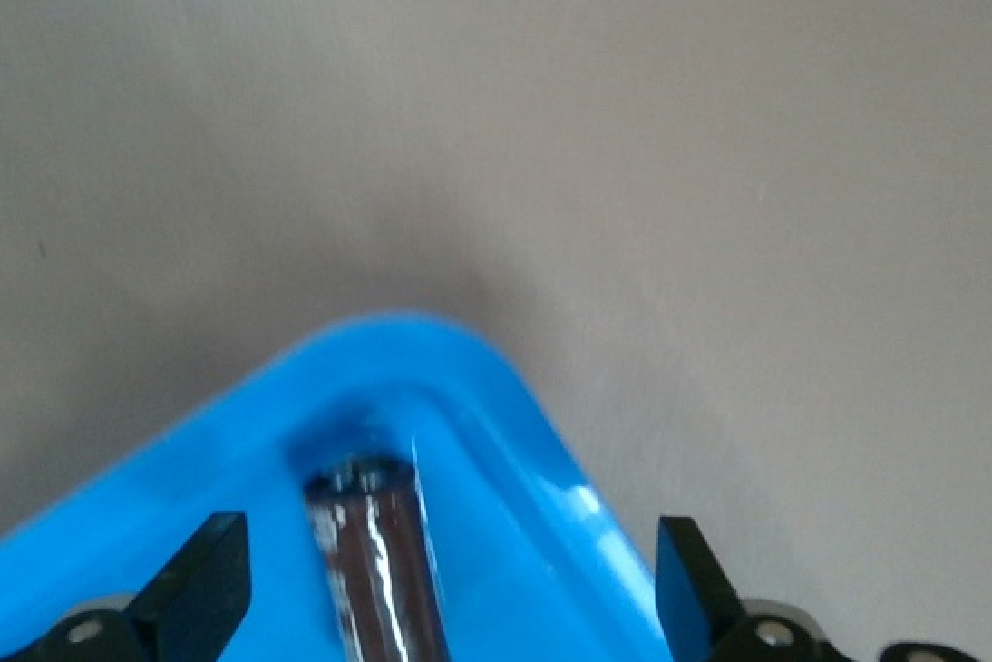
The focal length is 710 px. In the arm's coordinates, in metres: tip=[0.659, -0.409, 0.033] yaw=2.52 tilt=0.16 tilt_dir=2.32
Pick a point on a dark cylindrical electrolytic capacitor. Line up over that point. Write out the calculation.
Dark cylindrical electrolytic capacitor: at (365, 506)
Going straight down, the gripper lands at: (441, 495)
Error right in the image ~ -0.020 m
Error up in the image ~ 0.009 m
Image right, in the arm's axes = (cos(yaw), sin(yaw)) = (cos(2.52), sin(2.52)) = (-0.813, 0.582)
Image up, in the arm's axes = (-sin(yaw), cos(yaw)) = (-0.582, -0.813)
Move = error right * image right + error up * image up = -0.020 * (-0.813, 0.582) + 0.009 * (-0.582, -0.813) = (0.011, -0.019) m
New position = tip + move = (0.659, -0.409) + (0.011, -0.019) = (0.670, -0.428) m
Length of the move = sqrt(0.011**2 + (-0.019)**2) = 0.022 m
Lined up to begin with (within 0.02 m)? 0.022 >= 0.02, so no
